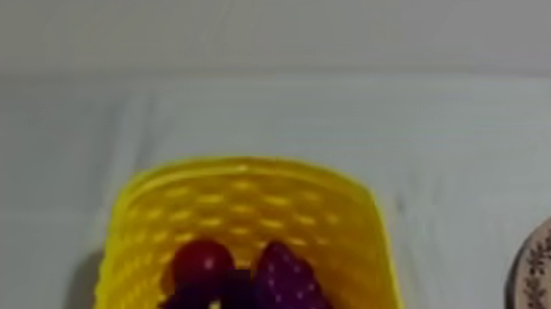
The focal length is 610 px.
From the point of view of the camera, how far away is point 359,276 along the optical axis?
428 mm

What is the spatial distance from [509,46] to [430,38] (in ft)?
0.360

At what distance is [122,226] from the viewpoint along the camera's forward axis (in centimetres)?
41.7

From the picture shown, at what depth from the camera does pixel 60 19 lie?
656 millimetres

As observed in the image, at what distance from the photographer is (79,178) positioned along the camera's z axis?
0.579m

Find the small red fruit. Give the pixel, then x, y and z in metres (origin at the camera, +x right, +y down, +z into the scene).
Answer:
(200, 262), at (-0.057, 0.084, 0.465)

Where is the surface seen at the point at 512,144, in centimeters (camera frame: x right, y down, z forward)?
(26.5, -1.0, 64.4)

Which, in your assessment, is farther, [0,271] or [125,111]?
[125,111]

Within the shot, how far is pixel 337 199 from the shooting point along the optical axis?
1.471ft

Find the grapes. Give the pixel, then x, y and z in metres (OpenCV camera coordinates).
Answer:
[296, 294], at (0.016, 0.100, 0.432)

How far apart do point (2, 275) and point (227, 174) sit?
0.223 m

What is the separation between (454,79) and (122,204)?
1.552 feet

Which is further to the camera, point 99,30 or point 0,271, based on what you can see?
point 99,30

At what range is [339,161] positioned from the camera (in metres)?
0.614

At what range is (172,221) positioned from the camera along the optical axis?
0.467 metres

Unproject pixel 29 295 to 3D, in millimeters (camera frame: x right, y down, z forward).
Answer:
(-205, 121, 474)

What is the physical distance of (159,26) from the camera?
673 millimetres

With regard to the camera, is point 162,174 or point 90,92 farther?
point 90,92

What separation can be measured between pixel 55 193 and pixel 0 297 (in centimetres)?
12.9
